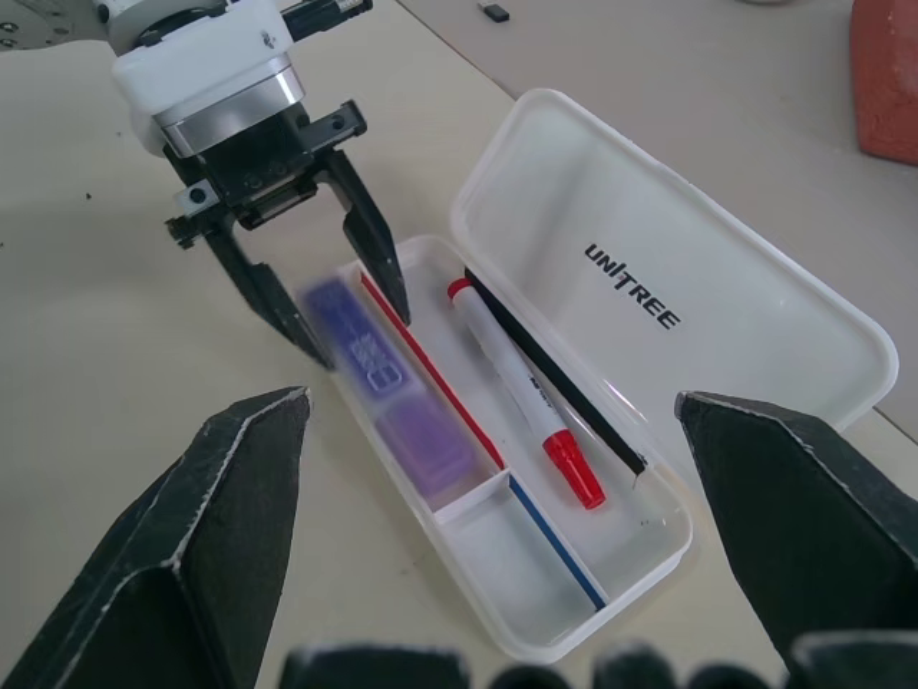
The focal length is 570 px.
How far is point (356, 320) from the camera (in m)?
0.273
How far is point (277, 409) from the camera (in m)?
0.084
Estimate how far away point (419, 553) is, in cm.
22.3
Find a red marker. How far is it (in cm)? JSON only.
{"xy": [560, 444], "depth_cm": 23.8}
